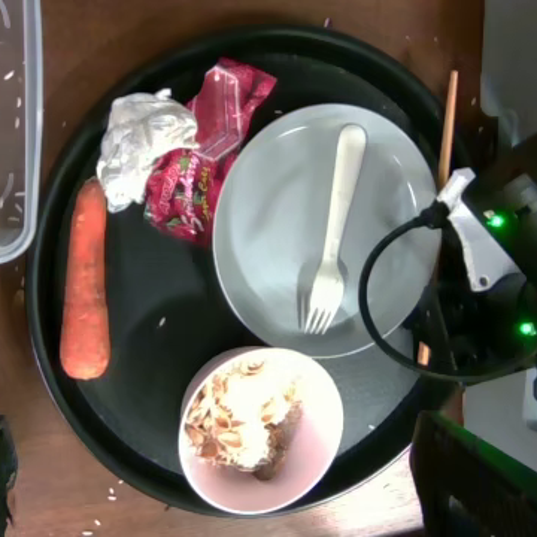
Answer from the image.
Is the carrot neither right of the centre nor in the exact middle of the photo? yes
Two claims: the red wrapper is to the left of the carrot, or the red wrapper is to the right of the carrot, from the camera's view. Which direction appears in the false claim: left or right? left
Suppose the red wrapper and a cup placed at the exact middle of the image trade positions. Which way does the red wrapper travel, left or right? right
